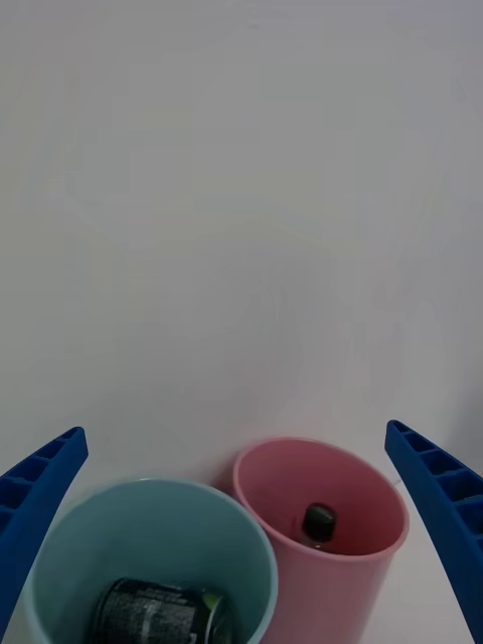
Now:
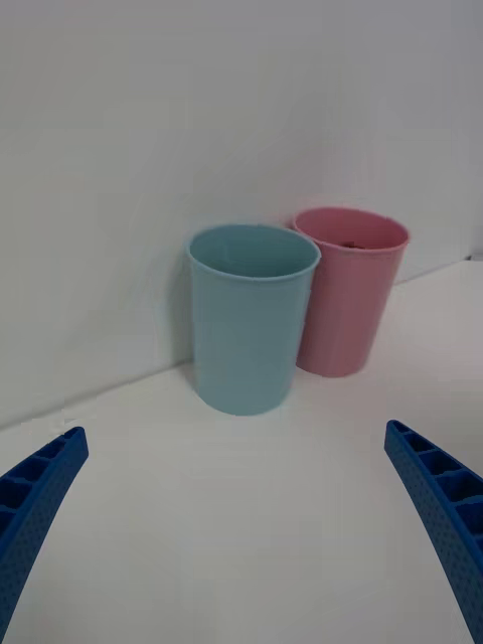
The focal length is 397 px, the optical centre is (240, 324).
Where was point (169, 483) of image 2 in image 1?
out of view
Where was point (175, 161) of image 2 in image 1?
[40, 396]
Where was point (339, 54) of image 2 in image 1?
[304, 254]
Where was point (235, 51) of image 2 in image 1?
[162, 243]
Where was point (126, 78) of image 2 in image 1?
out of view
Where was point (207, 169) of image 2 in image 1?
[100, 403]
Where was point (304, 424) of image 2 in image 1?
out of view
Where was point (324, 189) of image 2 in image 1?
[279, 412]
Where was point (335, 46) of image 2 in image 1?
[300, 245]
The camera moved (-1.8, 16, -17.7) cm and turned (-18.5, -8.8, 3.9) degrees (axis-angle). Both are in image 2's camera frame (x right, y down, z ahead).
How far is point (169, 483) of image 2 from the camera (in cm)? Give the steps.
Same point in image 1: out of view, so can't triangulate
Depth by eye ≈ 46.3 cm
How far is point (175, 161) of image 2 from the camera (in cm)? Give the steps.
Same point in image 1: (40, 396)
Lens distortion: small
Corrected for the turn = (40, 396) rotated by (18.5, 8.8, -3.9) degrees = (114, 277)
Shift in y = 277 - 161 = 116 px
Pixels from centre = 277 - 324 = -47 px
Depth = (focal length × move down - pixels from centre × move ahead) / shift = (397 × 16 - (-47) × (-17.7)) / 116 = (6352 - 831.9) / 116 = 5520.1 / 116 = 47.6 cm
